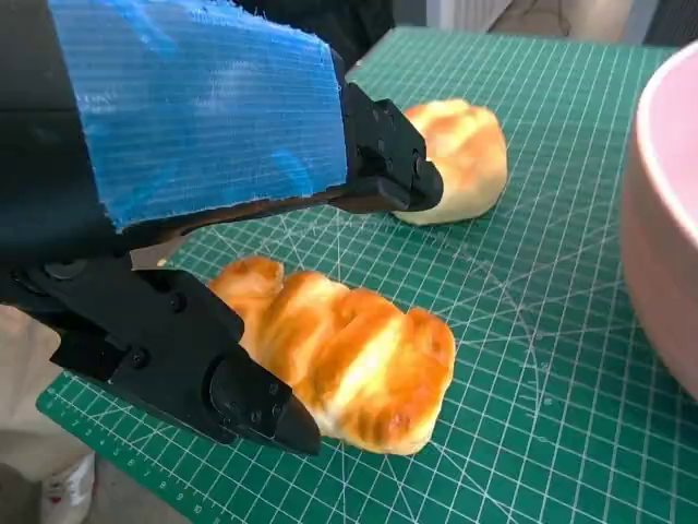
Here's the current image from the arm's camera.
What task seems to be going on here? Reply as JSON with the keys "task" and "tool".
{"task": "picking up bread", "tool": "gripper"}
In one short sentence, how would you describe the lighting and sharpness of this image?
The scene is evenly lit and fairly clear, with a bright highlight and some slight softness.
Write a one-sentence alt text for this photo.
A black gripper with blue tape reaches over two bread pieces on a green cutting mat, beside a pink container.
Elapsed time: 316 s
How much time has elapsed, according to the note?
316 s
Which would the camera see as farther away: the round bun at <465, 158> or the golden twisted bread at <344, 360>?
the round bun
